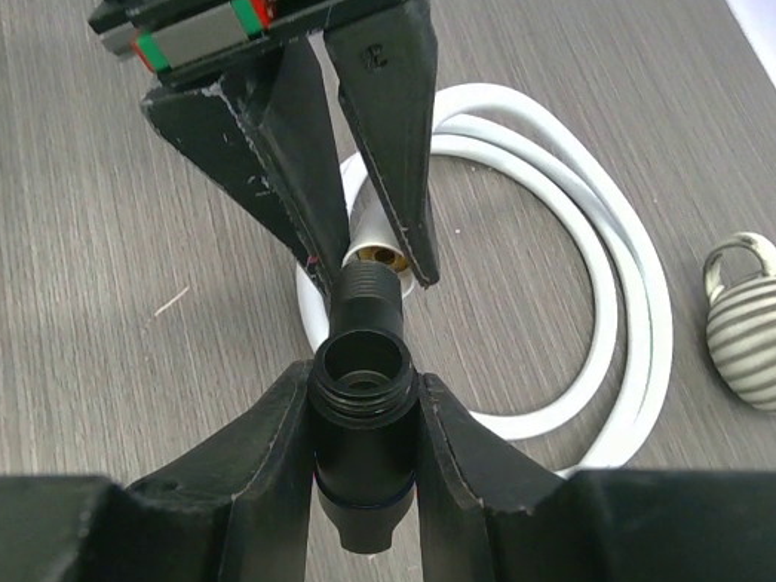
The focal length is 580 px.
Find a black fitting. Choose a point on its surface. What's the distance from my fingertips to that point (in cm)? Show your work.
Where the fingertips would meet: at (363, 385), depth ~ 14.9 cm
Black fitting: at (364, 397), depth ~ 11.8 cm
Ahead = object depth - fingertip depth = 11.8 - 14.9 = -3.1 cm
Right of the fingertips ~ 0.1 cm
Down from the fingertips ~ -0.1 cm
Straight-line distance = sqrt(ahead**2 + right**2 + down**2) = sqrt((-3.1)**2 + 0.1**2 + (-0.1)**2) = 3.1 cm
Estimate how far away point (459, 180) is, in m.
0.40
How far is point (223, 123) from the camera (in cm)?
13.4
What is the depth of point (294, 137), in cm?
15.3
